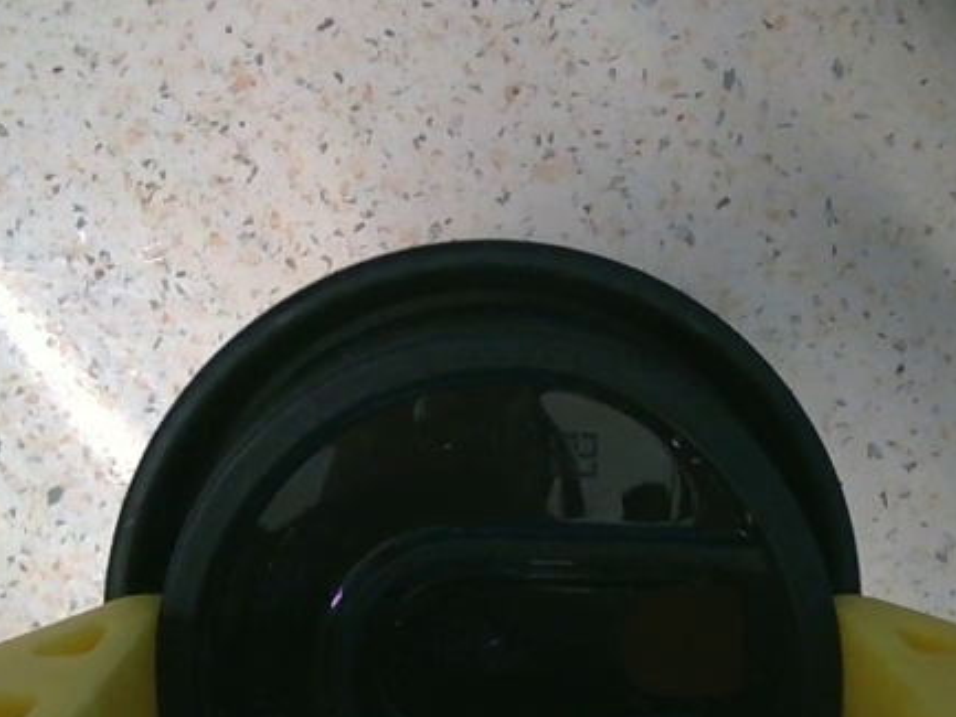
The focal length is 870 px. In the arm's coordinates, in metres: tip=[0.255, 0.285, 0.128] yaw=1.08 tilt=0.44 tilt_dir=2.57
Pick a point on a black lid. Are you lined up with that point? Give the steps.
Black lid: pixel (491, 530)
Going straight down, the gripper lands at: (499, 645)
Error right in the picture ≈ 0.000 m
Error up in the picture ≈ 0.013 m
Picture right, in the arm's axes = (cos(yaw), sin(yaw)) = (cos(1.08), sin(1.08)) = (0.471, 0.882)
Picture up, in the arm's axes = (-sin(yaw), cos(yaw)) = (-0.882, 0.471)
Move = error right × picture right + error up × picture up = 0.000 × (0.471, 0.882) + 0.013 × (-0.882, 0.471) = (-0.011, 0.006) m
Goal = tip + move = (0.255, 0.285) + (-0.011, 0.006) = (0.244, 0.291) m
Length of the move = √((-0.011)² + 0.006²) = 0.013 m
Lined up (within 0.02 m)? 0.013 < 0.02, so yes
